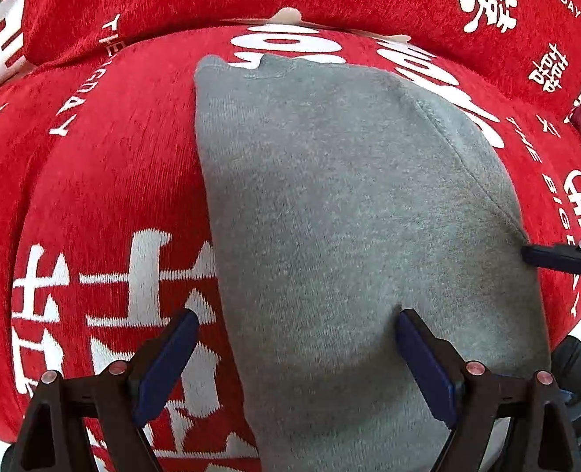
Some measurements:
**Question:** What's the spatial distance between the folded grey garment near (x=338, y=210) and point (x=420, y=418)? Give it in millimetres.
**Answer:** ~104 mm

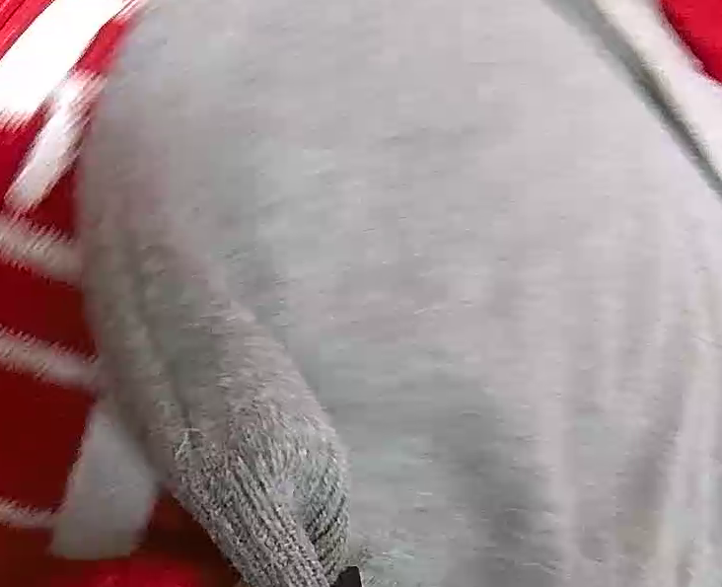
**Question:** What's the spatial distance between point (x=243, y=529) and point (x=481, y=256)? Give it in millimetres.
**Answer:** ~101 mm

